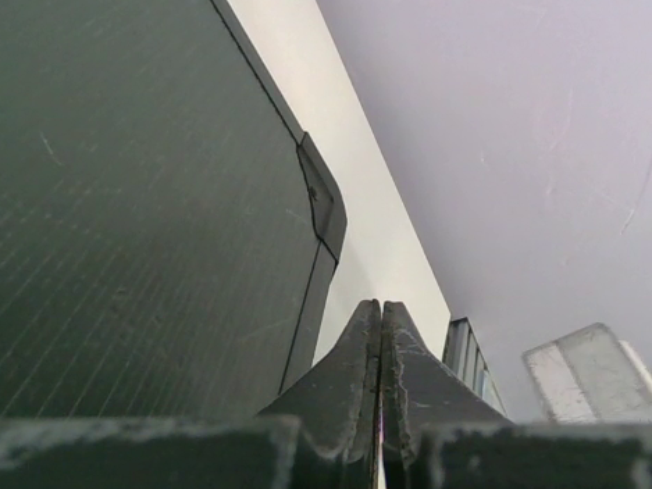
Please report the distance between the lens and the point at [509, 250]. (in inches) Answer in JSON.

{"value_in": 29.6}

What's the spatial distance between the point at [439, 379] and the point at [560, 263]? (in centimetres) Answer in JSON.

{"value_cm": 70.5}

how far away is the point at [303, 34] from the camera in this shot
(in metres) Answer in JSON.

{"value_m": 0.548}

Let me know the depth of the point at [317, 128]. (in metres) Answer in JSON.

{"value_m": 0.510}

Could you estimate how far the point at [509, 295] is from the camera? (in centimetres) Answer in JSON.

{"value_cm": 77.4}

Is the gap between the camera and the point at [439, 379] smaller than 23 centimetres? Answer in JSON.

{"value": true}

